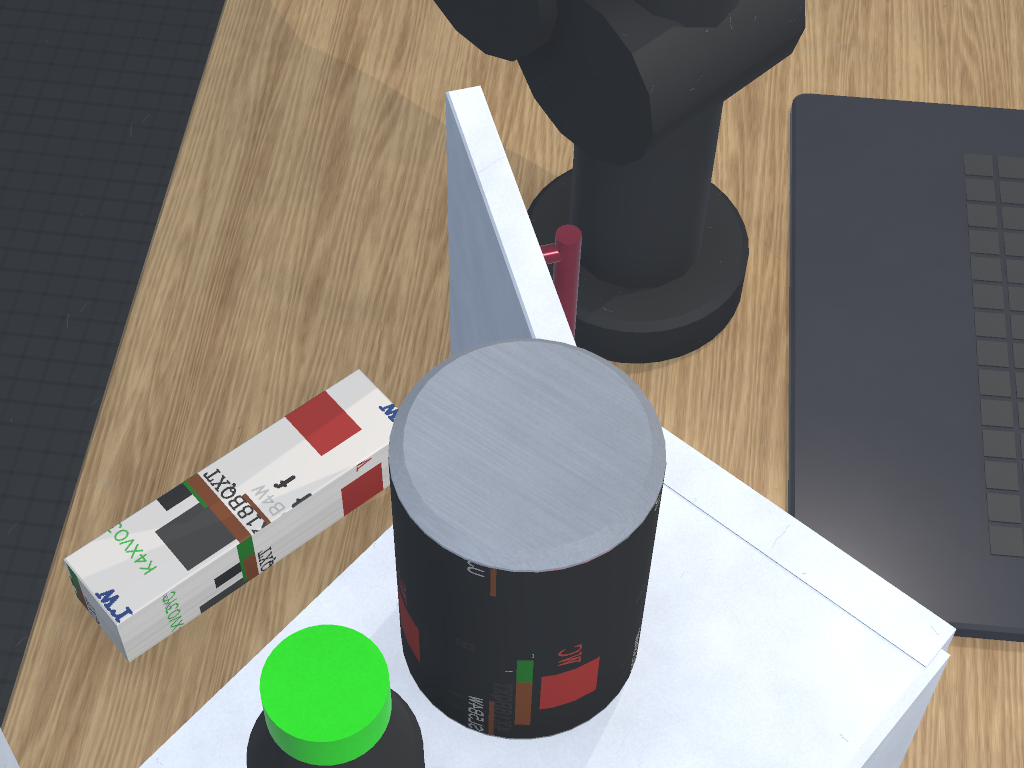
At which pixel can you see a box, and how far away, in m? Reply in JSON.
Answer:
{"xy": [236, 516], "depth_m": 0.868}

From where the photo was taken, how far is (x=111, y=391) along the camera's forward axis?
37.61 inches

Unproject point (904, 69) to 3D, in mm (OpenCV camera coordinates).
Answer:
(234, -188, 1100)

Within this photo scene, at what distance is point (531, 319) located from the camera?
64.9cm

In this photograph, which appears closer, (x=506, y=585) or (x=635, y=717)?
(x=506, y=585)

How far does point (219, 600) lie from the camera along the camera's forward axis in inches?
34.79

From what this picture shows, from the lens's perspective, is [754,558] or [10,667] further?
[10,667]

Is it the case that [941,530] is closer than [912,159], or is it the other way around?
[941,530]

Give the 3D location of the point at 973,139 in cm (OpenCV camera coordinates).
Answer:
(26.4, -14.0, 105.2)

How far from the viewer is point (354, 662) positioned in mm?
429

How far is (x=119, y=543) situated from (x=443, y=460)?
0.414 meters

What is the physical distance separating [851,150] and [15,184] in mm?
1115

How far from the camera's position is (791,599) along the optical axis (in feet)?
1.922

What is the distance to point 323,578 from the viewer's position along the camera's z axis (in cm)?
89.3

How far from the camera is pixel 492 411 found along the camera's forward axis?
49.2cm

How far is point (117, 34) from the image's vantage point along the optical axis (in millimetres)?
2035

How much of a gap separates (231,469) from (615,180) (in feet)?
0.761

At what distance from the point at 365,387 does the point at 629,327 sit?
0.459 ft
